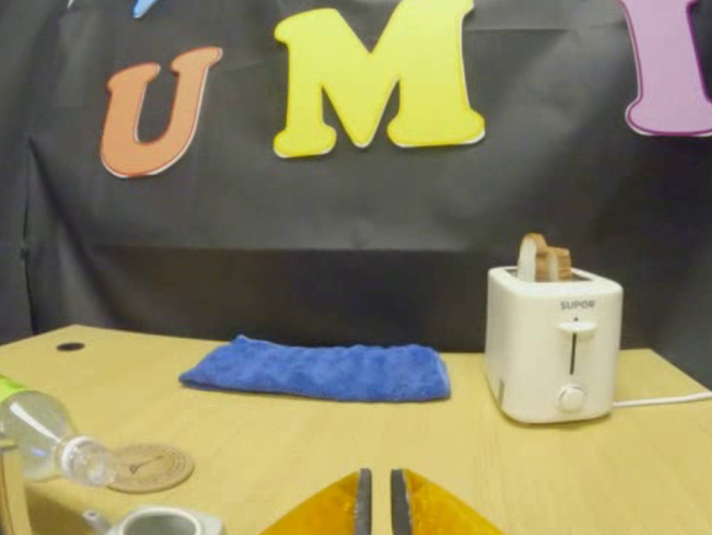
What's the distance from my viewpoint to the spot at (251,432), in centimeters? Around 44.4 centimeters.
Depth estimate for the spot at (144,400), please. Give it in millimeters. The depth is 515 millimeters.
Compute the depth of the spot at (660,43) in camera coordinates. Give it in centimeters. Approximately 46.9 centimeters.
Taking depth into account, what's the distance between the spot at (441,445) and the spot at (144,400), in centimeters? Somewhere around 36.3 centimeters.
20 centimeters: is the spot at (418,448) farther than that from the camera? Yes
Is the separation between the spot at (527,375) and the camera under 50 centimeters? Yes
